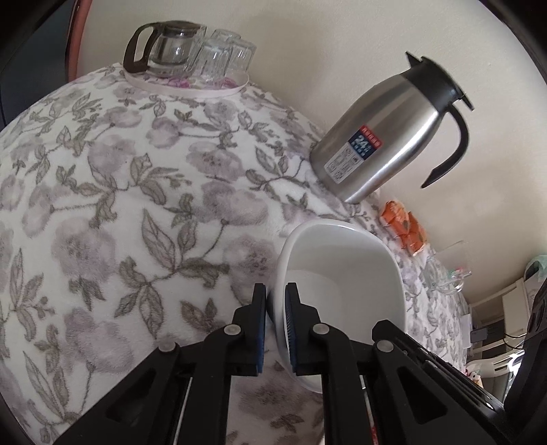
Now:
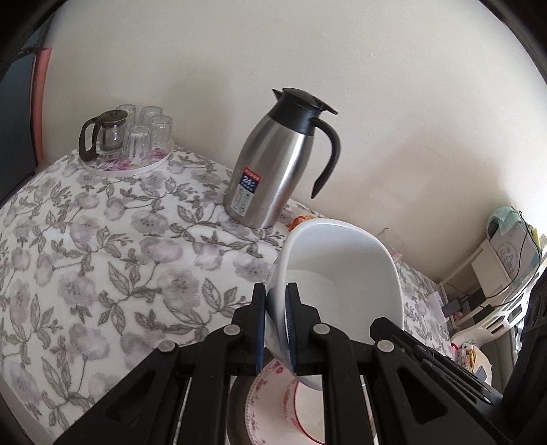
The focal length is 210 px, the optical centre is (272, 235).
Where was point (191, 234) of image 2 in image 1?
[275, 190]
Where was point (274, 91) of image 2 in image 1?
[408, 54]
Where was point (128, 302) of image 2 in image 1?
[172, 283]
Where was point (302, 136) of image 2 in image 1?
[436, 114]
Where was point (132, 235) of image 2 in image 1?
[189, 174]
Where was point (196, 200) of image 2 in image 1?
[279, 147]
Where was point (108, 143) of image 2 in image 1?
[165, 57]
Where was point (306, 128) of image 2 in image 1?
[443, 108]
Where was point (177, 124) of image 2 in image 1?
[255, 57]
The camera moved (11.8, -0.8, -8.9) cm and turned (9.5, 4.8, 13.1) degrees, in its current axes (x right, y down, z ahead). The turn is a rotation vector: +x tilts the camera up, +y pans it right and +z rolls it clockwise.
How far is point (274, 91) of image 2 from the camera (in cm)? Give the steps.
Match in image 1: (408, 54)
Lens distortion: too large to triangulate
Estimated depth ≈ 31.1 cm
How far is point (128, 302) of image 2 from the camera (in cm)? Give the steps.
Match in image 1: (172, 283)
Lens distortion: too large to triangulate
Estimated depth ≈ 23.1 cm
